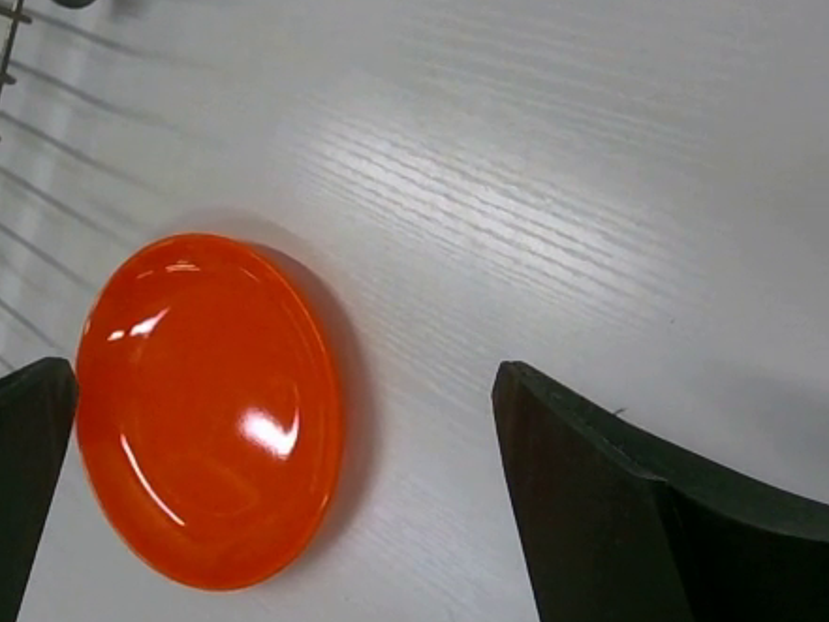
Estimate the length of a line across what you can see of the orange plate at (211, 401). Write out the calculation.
Actual size ≈ 14.8 cm
Opposite edges: (210, 235), (210, 589)
Size in the image = 589 − 235 = 354 px
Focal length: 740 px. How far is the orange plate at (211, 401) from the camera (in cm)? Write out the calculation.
Distance = focal length × actual size / size in the image = 740 × 14.8 / 354 = 30.9 cm
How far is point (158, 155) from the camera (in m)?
0.35
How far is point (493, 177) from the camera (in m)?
0.26
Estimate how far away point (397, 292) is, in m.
0.28
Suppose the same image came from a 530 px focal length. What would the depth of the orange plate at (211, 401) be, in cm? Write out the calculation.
Distance = focal length × actual size / size in the image = 530 × 14.8 / 354 = 22.2 cm
